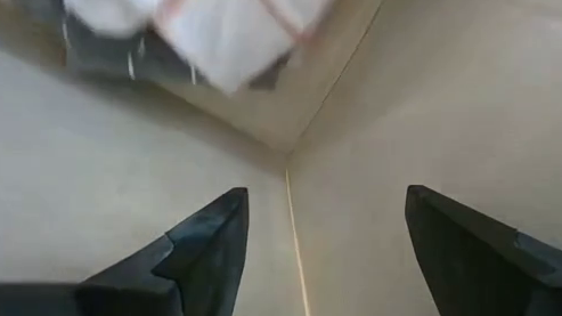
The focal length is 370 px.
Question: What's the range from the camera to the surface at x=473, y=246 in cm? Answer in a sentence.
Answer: The camera is 7.3 centimetres from the surface at x=473, y=246.

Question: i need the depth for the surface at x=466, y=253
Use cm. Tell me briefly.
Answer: Estimated at 7.5 centimetres.

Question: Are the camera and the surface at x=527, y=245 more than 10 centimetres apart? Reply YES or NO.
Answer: NO

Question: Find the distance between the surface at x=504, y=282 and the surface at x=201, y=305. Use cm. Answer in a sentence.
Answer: The distance is about 5.4 centimetres.

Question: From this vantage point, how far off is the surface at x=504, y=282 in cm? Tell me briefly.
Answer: About 6.4 centimetres.

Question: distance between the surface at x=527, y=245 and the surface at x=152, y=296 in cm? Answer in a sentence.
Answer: It's about 6.6 centimetres.

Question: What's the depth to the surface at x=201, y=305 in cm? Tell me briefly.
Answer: Maybe 6.8 centimetres.

